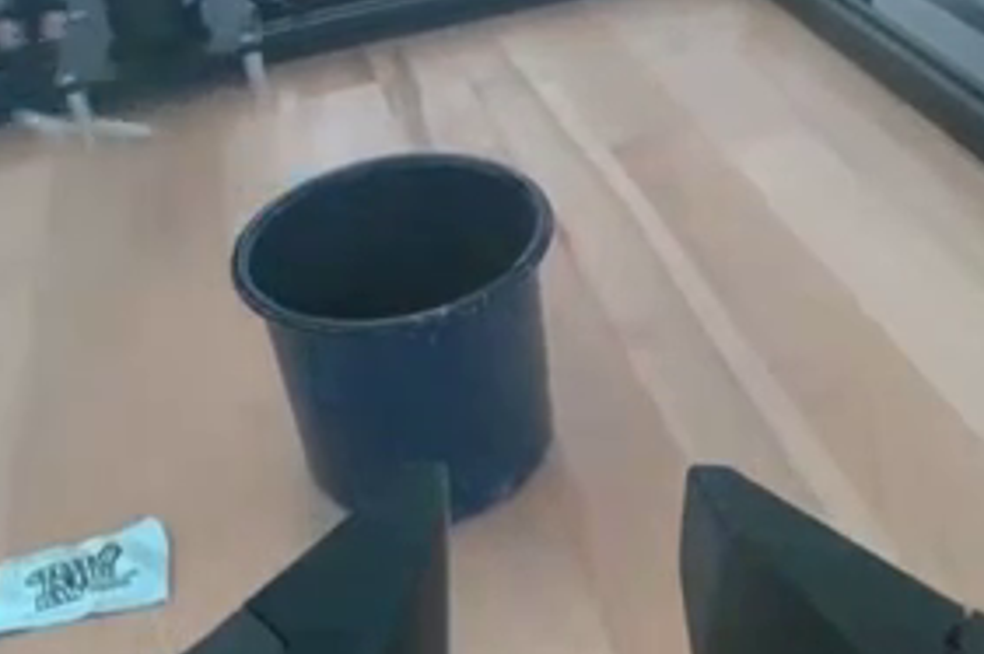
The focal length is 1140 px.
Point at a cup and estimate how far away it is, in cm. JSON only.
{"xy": [397, 327], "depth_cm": 32.1}
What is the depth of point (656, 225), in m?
0.504
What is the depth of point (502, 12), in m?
0.724
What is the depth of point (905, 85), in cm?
56.4
